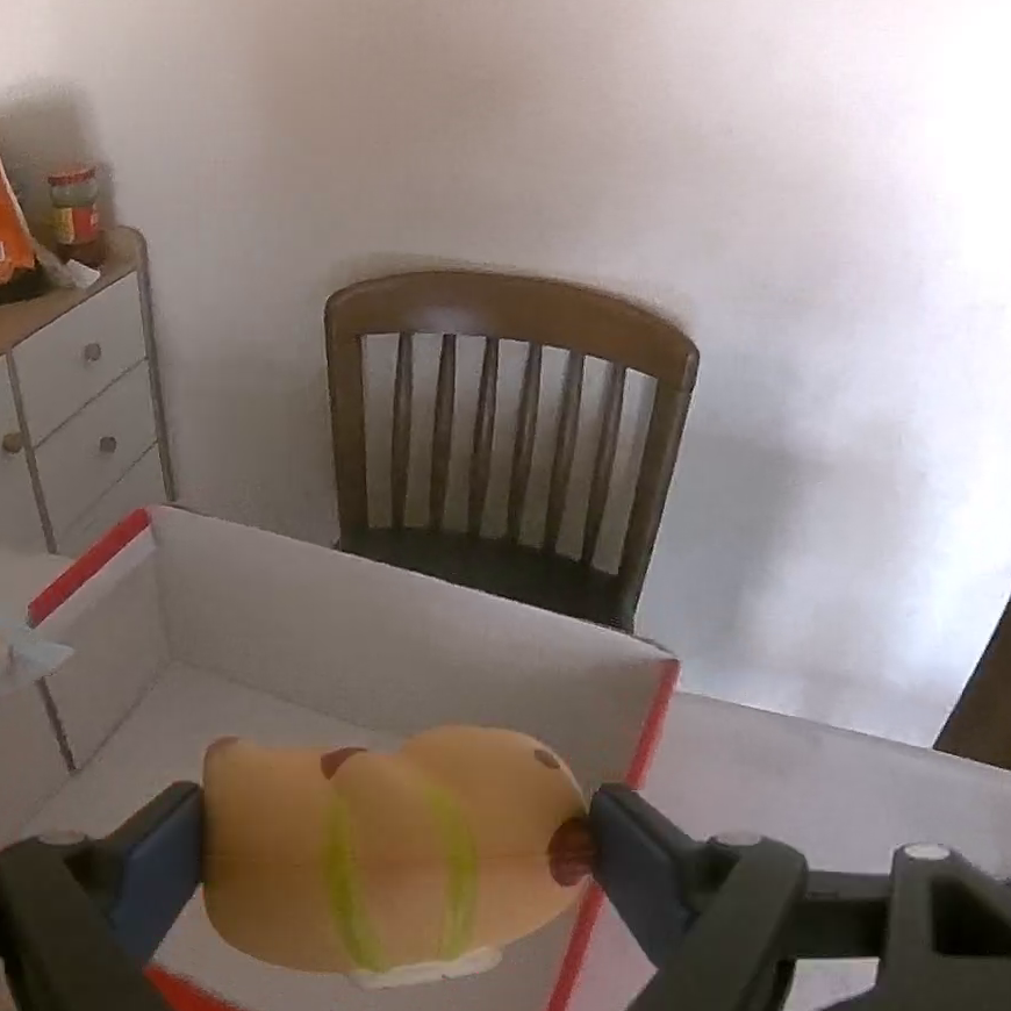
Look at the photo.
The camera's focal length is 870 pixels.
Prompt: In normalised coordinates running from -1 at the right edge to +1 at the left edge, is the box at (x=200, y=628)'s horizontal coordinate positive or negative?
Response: positive

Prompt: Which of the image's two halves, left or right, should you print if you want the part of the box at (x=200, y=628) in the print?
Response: left

